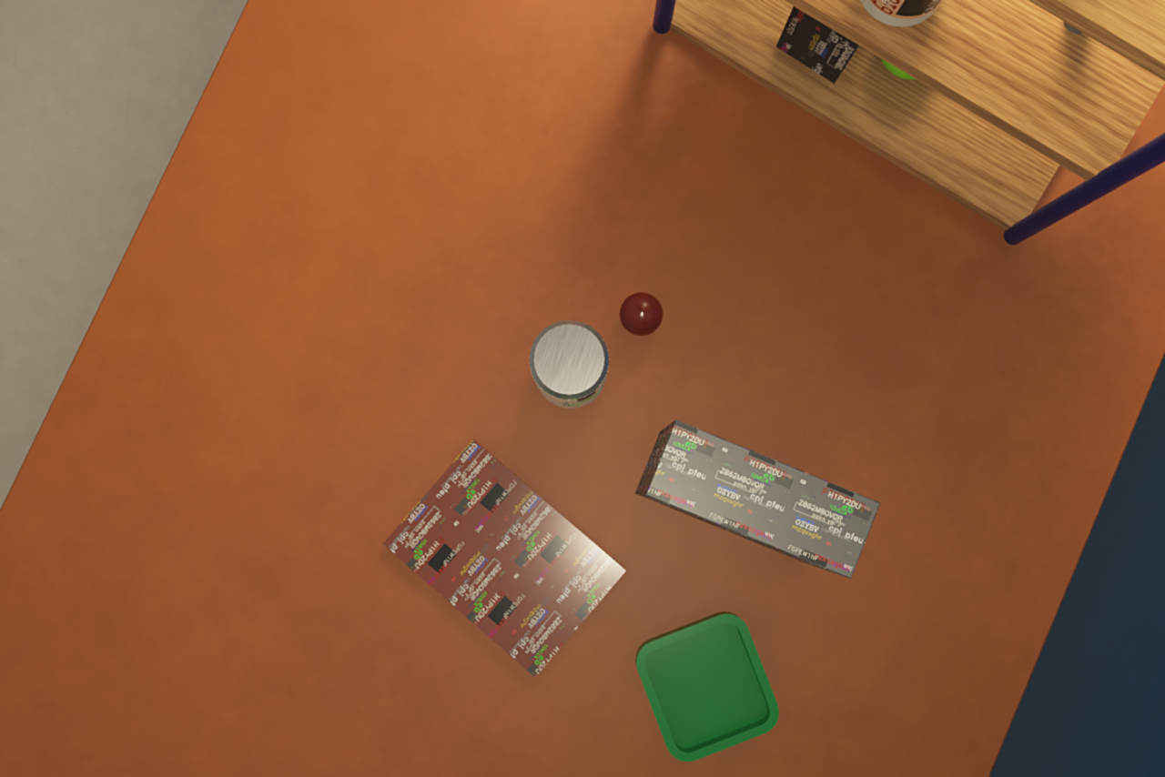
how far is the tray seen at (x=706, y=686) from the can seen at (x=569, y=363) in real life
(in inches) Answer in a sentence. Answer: The 3D distance between the can seen at (x=569, y=363) and the tray seen at (x=706, y=686) comes to 12.9 in.
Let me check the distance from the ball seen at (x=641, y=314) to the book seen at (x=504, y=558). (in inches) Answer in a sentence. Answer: Going straight from the ball seen at (x=641, y=314) to the book seen at (x=504, y=558) covers 9.9 in.
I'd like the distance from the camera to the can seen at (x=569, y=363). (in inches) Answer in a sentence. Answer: The estimated depth of the can seen at (x=569, y=363) from the camera is 39.6 in.
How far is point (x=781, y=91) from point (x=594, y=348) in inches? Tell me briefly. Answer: Between point (x=781, y=91) and point (x=594, y=348), the distance is 12.9 in.
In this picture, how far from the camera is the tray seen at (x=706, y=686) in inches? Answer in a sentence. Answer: The tray seen at (x=706, y=686) is at a depth of 43.4 in.
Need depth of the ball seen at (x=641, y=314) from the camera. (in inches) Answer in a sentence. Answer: The ball seen at (x=641, y=314) appears at a camera distance of 43.0 in.
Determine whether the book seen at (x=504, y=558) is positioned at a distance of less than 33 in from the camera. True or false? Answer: False
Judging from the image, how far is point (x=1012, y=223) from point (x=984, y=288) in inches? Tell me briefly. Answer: The straight-line distance between point (x=1012, y=223) and point (x=984, y=288) is 2.5 in.
